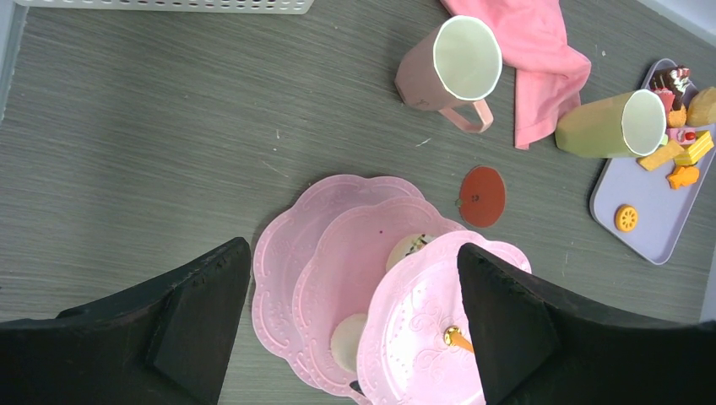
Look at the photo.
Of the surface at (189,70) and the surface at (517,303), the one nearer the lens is the surface at (517,303).
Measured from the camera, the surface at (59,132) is 0.35 meters away.
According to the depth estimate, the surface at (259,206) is 0.41 meters from the camera.
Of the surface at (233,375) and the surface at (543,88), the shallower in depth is the surface at (233,375).
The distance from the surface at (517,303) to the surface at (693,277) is 0.85 meters.
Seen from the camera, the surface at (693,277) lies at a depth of 0.68 meters.
